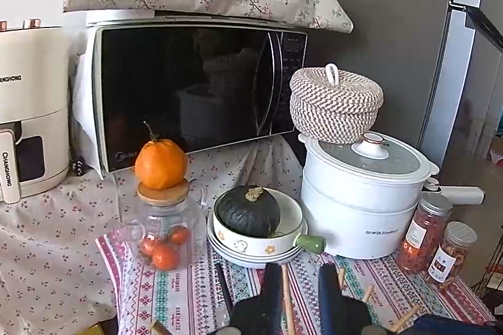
[request] Once the photo is flipped top to bottom, which side of the frame holds the jar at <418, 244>, right or left?
[reply] Right
[request] If a marble started at the jar and rolled straight toward the right edge of the photo, would it cross the photo's centre line?
[reply] No
[request] Sliding the camera sideways to get the woven basket at <335, 106> out of the shot quickest, which way should it move, right or left?
[reply] Left
[request] Suppose the white cooking pot at <361, 191> gets flicked horizontally so it crosses the whole picture before leaving. Does it go right or left?
[reply] Left
